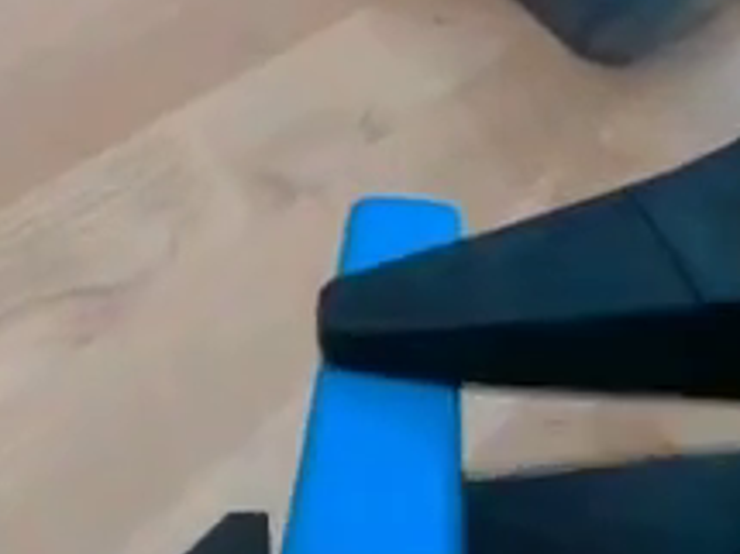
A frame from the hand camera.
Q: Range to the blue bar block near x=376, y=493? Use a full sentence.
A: The blue bar block near x=376, y=493 sits 3.6 in from the camera.
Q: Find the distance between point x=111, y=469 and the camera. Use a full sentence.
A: In camera coordinates, point x=111, y=469 has a depth of 10.6 in.
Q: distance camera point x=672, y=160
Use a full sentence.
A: The camera is separated from point x=672, y=160 by 17.8 in.
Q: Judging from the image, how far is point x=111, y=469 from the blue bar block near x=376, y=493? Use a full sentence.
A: The distance of point x=111, y=469 from the blue bar block near x=376, y=493 is about 7.5 in.
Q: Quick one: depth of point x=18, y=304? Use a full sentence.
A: Measured from the camera, point x=18, y=304 is 11.3 in away.
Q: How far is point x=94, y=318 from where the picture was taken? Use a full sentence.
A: Looking through the camera, point x=94, y=318 is about 11.6 in away.
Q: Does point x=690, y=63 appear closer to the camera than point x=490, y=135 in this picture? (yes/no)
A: no
